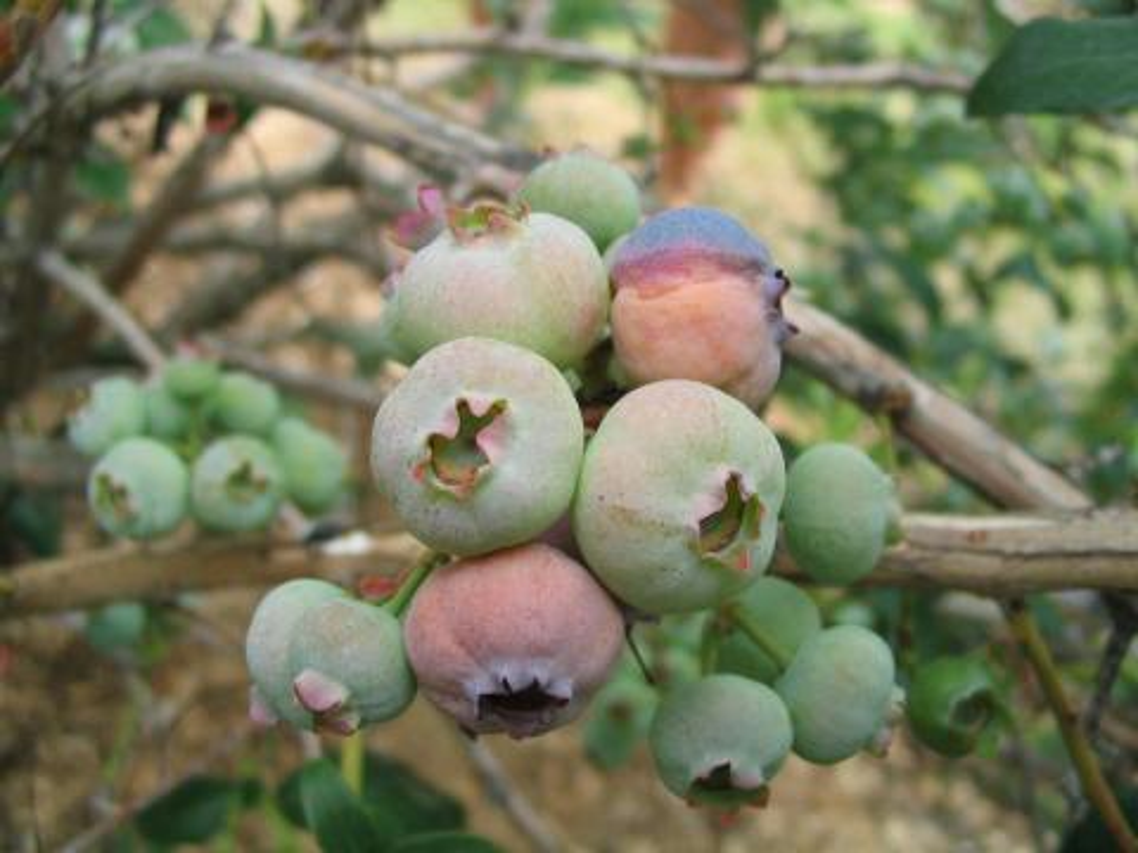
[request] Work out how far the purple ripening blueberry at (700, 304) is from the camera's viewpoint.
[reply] The purple ripening blueberry at (700, 304) sits about 107 millimetres away.
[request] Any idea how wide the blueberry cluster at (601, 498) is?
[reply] I'd say 37 millimetres.
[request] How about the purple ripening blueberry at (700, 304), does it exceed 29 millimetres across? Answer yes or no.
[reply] No.
